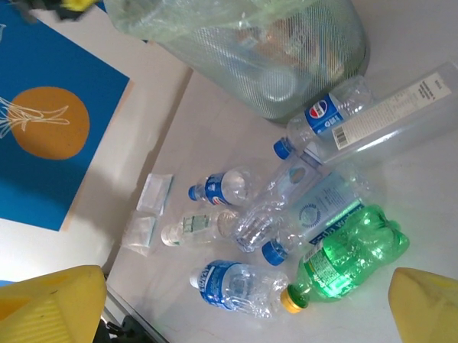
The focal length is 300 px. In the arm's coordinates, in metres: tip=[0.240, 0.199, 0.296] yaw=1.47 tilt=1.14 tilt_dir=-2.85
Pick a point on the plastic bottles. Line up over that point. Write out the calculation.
Plastic bottles: at (229, 186)
Going straight down, the gripper lands at: (437, 329)
Gap right in the image ~ -0.223 m
Gap up in the image ~ 0.205 m
Image right, in the arm's axes = (cos(yaw), sin(yaw)) = (cos(1.47), sin(1.47)) = (0.101, 0.995)
Image up, in the arm's axes = (-sin(yaw), cos(yaw)) = (-0.995, 0.101)
Move = gap right * image right + gap up * image up = -0.223 * (0.101, 0.995) + 0.205 * (-0.995, 0.101) = (-0.226, -0.201) m
New position = tip + move = (0.240, 0.199) + (-0.226, -0.201) = (0.014, -0.002) m
Length of the move = sqrt((-0.226)**2 + (-0.201)**2) = 0.302 m
Lined up before the move (within 0.02 m)? 0.302 >= 0.02, so no
